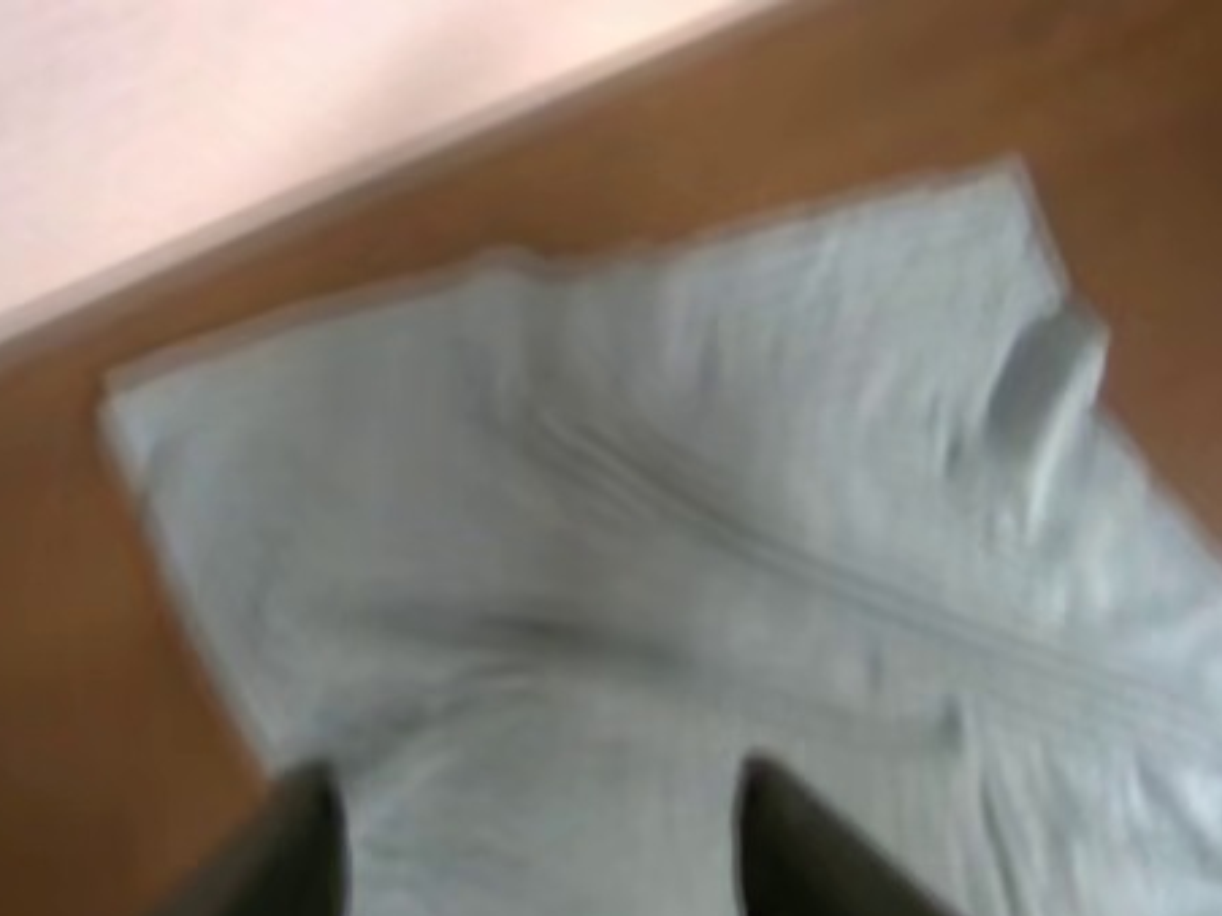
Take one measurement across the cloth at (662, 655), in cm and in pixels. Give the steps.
Physical size ≈ 45.1 cm
Edge pixels: (246, 727), (1220, 559)
Apparent size = √((1220 − 246)² + (727 − 559)²) = 988 px
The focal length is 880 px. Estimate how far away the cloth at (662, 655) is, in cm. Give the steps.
Depth = focal length × physical size / apparent size = 880 × 45.1 / 988 = 40.2 cm
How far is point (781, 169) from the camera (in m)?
0.445
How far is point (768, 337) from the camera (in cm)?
42.4
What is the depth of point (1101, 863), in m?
0.376
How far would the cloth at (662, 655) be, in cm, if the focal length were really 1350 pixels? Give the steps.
Depth = focal length × physical size / apparent size = 1350 × 45.1 / 988 = 61.6 cm
